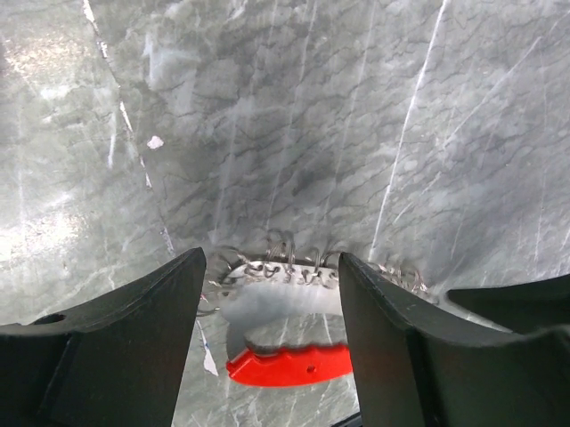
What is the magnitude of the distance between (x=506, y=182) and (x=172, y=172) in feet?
0.784

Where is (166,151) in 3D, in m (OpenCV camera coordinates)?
(-0.055, -0.030, 0.165)

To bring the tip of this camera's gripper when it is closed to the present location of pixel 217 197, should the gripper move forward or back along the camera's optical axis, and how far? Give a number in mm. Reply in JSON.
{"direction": "forward", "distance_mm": 33}

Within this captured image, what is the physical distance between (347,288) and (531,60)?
213 millimetres

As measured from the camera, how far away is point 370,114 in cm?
19.7

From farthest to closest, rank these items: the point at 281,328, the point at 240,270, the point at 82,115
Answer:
1. the point at 281,328
2. the point at 240,270
3. the point at 82,115

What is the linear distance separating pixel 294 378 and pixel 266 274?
0.289ft

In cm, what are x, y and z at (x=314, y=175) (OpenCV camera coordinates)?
(1.8, -2.3, 19.8)

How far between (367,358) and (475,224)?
20.7 centimetres

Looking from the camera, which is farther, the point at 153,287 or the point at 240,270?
the point at 240,270

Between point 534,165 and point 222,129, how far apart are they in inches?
9.51

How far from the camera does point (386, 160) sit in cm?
21.2

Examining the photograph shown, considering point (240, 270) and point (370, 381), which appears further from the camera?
point (240, 270)

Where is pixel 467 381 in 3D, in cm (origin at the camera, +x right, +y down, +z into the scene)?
(2.7, 2.4, 5.1)

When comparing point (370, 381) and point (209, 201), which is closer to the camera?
point (370, 381)

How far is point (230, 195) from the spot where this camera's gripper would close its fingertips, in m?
0.050

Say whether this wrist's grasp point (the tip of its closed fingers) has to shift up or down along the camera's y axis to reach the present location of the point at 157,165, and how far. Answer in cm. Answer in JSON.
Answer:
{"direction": "up", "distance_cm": 4.2}

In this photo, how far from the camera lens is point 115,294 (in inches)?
3.64

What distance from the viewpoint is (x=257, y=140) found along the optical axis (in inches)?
7.03

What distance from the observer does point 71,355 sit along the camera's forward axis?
0.059 meters

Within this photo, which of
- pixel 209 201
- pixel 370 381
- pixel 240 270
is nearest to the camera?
pixel 370 381

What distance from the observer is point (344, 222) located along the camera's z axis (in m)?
0.217

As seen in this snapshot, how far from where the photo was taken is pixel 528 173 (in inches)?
10.44

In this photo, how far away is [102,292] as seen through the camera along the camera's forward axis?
17.7 cm

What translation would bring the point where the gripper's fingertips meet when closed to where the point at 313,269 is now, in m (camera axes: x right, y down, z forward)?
(0.025, 0.016, 0.072)

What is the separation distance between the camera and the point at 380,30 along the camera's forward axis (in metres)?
0.182

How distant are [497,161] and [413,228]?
8.0 centimetres
